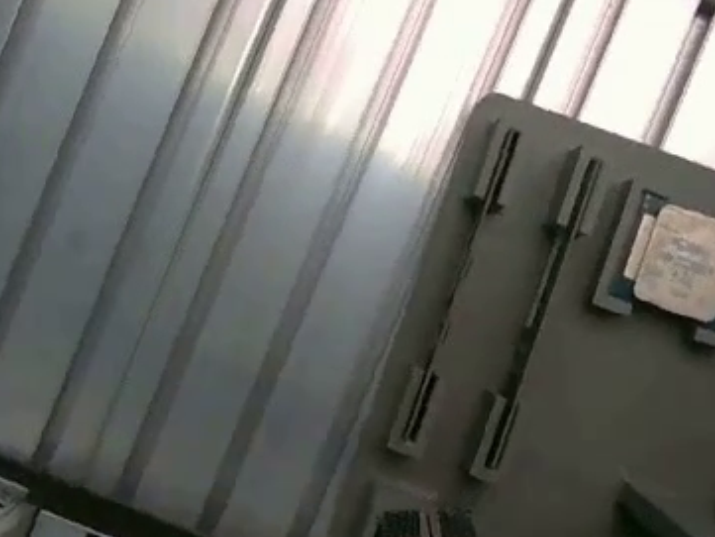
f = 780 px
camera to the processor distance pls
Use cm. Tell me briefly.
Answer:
Maybe 32.6 centimeters.
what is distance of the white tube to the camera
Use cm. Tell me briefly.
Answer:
I don't see the white tube anywhere in the frame.
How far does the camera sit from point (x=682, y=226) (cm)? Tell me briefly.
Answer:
Approximately 32.6 centimeters.
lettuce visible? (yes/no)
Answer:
No.
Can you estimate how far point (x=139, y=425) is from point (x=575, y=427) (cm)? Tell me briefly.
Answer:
That's roughly 19.1 centimeters.
